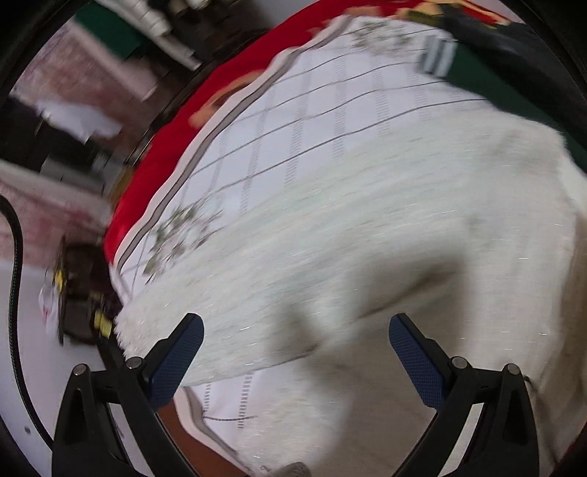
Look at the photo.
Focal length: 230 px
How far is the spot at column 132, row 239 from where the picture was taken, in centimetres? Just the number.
36.5
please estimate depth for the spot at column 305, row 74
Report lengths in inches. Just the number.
13.8
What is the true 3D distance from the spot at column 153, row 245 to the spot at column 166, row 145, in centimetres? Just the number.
23.2
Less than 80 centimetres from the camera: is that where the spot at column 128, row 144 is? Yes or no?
no
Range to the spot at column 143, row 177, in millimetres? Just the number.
406
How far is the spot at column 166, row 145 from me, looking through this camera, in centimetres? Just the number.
40.5
